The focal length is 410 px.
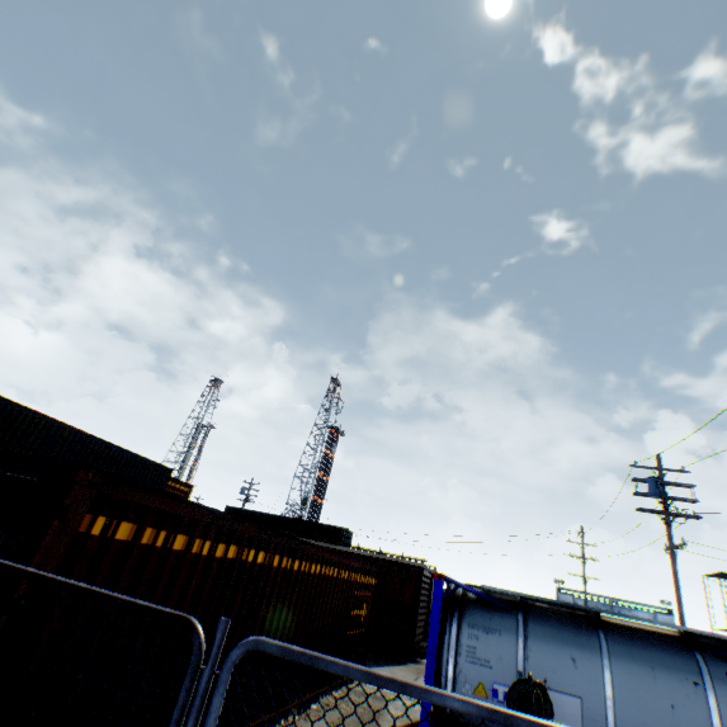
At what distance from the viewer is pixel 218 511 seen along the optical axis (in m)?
5.68

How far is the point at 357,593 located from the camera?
38.3 ft

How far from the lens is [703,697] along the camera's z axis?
280 inches

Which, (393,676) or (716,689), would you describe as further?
(716,689)

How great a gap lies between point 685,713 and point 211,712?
9.08 metres

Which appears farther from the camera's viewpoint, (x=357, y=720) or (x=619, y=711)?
(x=357, y=720)

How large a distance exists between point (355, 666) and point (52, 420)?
2095cm

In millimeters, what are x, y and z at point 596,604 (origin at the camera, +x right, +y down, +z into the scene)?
(26469, 27678, 45710)

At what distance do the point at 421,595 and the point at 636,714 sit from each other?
1232cm

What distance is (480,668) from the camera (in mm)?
8122

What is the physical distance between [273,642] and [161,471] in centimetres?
2495

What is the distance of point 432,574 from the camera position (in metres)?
20.9

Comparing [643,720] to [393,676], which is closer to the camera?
[393,676]

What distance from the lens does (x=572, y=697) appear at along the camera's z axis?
24.8 ft

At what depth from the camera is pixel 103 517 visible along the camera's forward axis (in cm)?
406

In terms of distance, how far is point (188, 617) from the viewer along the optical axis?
262 cm

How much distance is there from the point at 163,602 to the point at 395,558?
16.3m

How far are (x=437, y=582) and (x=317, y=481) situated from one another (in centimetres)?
6477

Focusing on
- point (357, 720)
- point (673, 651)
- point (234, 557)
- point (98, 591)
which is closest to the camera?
point (98, 591)

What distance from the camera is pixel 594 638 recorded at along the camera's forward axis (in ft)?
26.3

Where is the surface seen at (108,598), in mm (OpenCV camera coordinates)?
(-1717, 1608, 2807)

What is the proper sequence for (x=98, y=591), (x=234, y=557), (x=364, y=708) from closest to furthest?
1. (x=98, y=591)
2. (x=234, y=557)
3. (x=364, y=708)

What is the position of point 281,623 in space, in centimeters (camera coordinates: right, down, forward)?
(-150, 482, 753)
